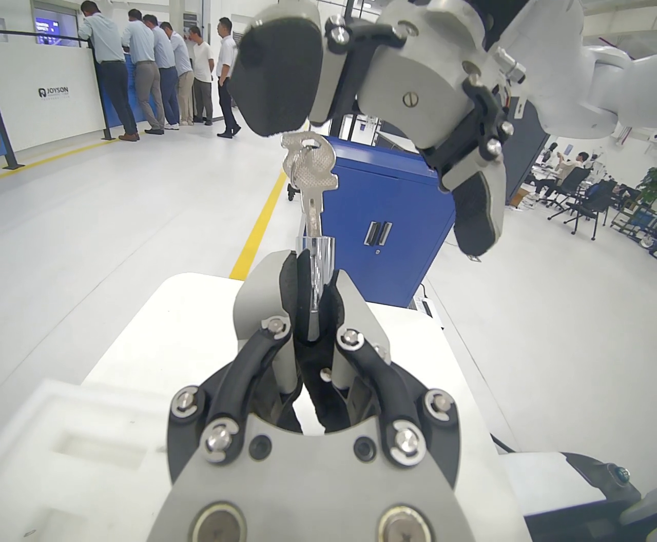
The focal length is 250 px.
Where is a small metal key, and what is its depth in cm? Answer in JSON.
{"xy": [309, 162], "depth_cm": 11.3}
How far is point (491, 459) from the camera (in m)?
0.33
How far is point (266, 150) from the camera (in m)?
4.22
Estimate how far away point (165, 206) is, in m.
2.03
